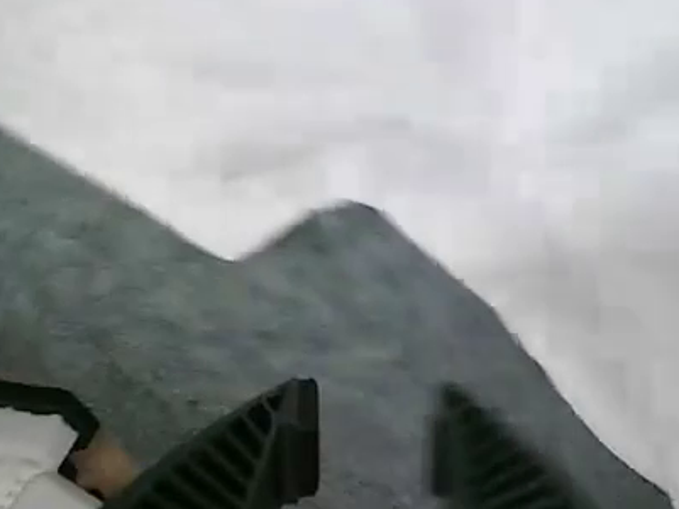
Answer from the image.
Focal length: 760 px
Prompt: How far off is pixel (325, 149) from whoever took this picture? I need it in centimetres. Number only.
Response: 17.3

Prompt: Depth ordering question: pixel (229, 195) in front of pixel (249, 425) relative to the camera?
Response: No.

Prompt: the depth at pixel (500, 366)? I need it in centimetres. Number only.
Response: 19.7

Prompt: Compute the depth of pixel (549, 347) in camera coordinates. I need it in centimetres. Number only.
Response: 19.0

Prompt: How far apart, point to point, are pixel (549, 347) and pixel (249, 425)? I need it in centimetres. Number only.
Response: 9.9

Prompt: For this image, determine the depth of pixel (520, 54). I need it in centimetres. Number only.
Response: 15.4

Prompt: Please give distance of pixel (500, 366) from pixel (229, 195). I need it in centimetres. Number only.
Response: 8.2

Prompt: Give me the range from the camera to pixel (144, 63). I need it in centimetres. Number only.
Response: 17.0

